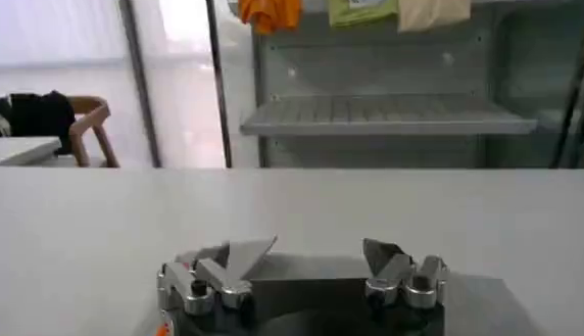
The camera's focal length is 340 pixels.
[INFO] shallower of point x=305, y=44 and point x=583, y=253: point x=583, y=253
[INFO] nearer to lens (point x=308, y=93 / point x=194, y=40): point x=308, y=93
[INFO] farther from viewpoint point x=151, y=30 vs point x=92, y=223: point x=151, y=30
[INFO] lens-to-point x=492, y=156 distance (feet): 4.4
